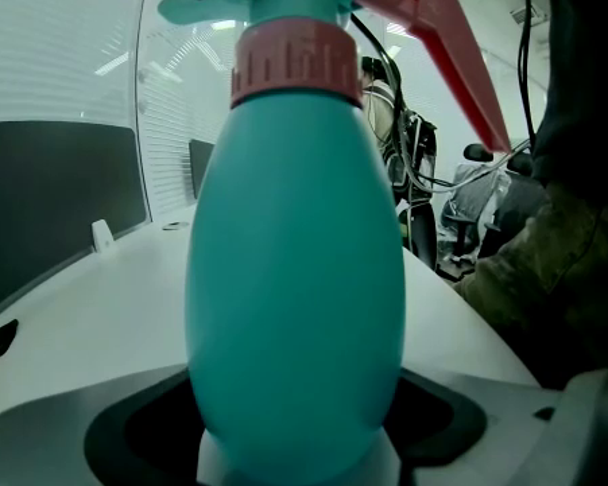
### The spray bottle at (297,296) — depth?
[A] 5 cm
[B] 8 cm
A

### Say which is more distant from the camera: the spot at (208,342) or the spot at (182,104).
[A] the spot at (208,342)
[B] the spot at (182,104)
B

### The spot at (430,295) or the spot at (251,181), farther from camera?
[A] the spot at (251,181)
[B] the spot at (430,295)
B

### the spot at (166,199) or the spot at (349,348) nearer to camera
[A] the spot at (349,348)
[B] the spot at (166,199)
A

